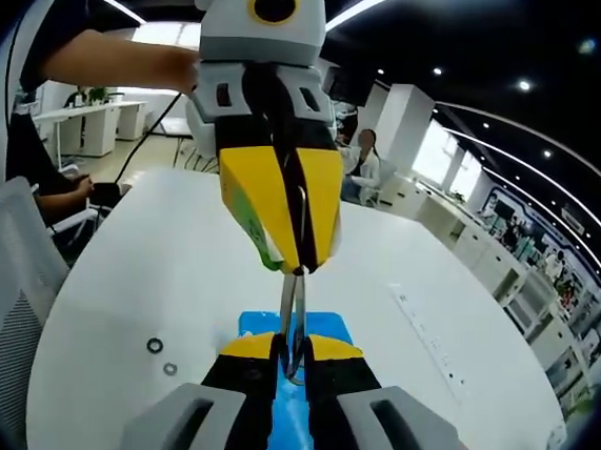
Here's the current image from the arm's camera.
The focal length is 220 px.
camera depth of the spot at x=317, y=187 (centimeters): 8.4
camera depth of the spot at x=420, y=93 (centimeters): 313.2
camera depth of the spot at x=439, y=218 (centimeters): 276.7
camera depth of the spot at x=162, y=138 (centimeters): 345.3
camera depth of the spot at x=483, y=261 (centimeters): 174.9
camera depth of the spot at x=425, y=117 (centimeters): 341.2
